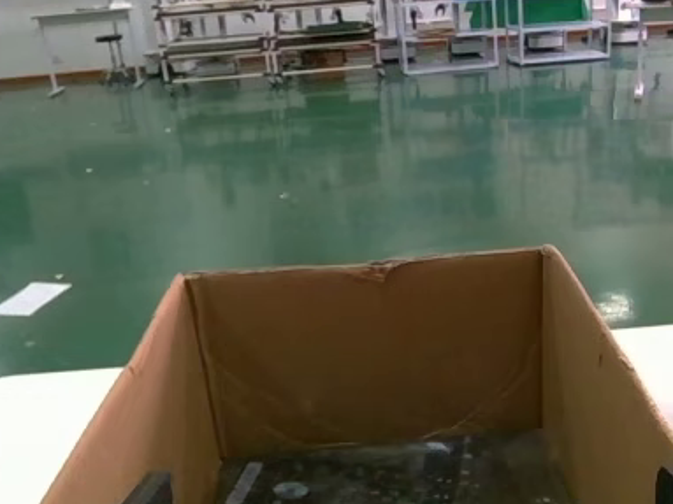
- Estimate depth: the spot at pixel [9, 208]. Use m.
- 3.778 meters
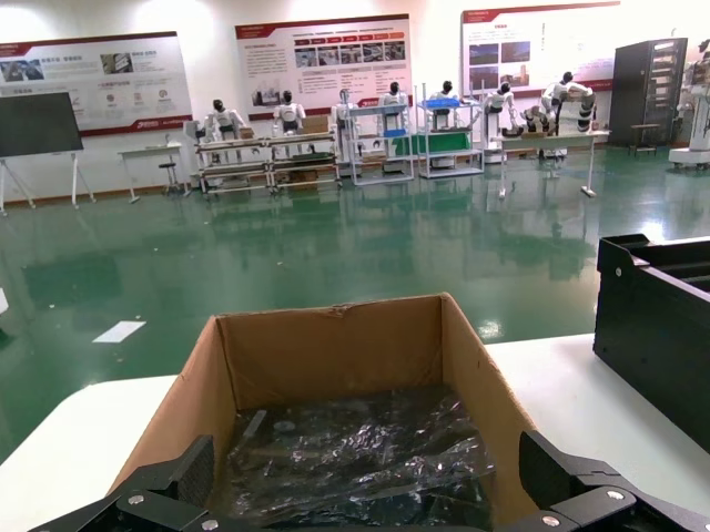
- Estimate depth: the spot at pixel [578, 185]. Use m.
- 5.139 meters
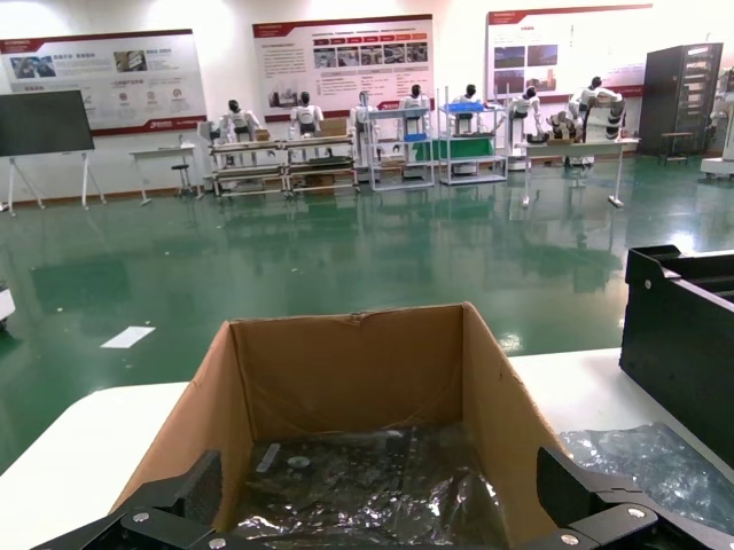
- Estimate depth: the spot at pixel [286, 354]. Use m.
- 0.453 meters
